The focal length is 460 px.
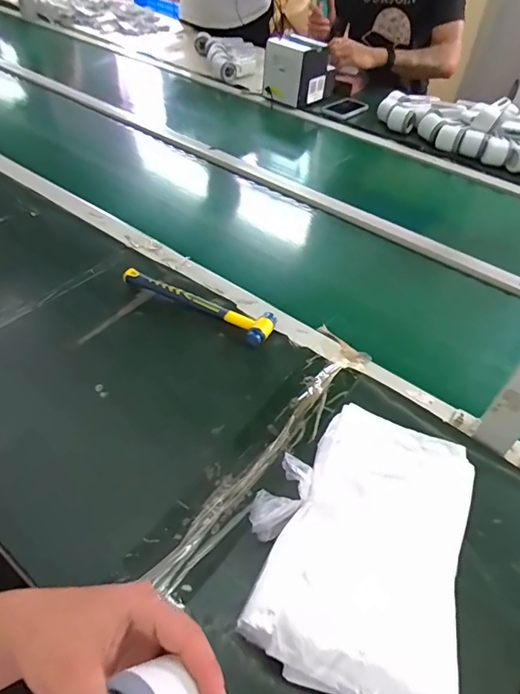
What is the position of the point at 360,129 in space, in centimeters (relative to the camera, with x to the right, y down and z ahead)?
(27.1, -58.7, 121.1)

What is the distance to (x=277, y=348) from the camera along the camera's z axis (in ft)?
2.110

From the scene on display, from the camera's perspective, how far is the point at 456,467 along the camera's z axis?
46.5 centimetres

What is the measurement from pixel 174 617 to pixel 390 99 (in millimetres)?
1303

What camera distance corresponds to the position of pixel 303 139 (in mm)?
1365

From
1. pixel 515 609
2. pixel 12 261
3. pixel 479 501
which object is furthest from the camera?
pixel 12 261

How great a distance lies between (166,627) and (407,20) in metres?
1.683

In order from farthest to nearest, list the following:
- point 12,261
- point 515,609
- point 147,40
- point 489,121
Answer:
point 147,40 > point 489,121 > point 12,261 > point 515,609

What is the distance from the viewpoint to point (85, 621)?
0.281m

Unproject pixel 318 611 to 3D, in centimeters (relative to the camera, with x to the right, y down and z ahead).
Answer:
(4.8, 21.7, 38.9)

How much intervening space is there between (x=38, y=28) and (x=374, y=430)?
2.059m

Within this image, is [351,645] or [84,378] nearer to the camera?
[351,645]

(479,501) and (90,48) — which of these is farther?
(90,48)

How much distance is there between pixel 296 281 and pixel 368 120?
4.078 ft

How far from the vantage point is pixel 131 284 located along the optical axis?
27.75 inches

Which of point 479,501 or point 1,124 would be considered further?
point 1,124

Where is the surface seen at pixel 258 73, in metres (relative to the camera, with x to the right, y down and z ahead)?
(-0.004, -0.854, 1.399)

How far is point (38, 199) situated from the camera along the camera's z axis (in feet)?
2.802

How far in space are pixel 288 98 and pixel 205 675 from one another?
1.275 m

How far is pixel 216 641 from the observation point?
1.357 ft

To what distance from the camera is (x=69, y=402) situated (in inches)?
23.41

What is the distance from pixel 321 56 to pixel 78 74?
53.41 inches

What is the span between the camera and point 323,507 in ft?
1.463
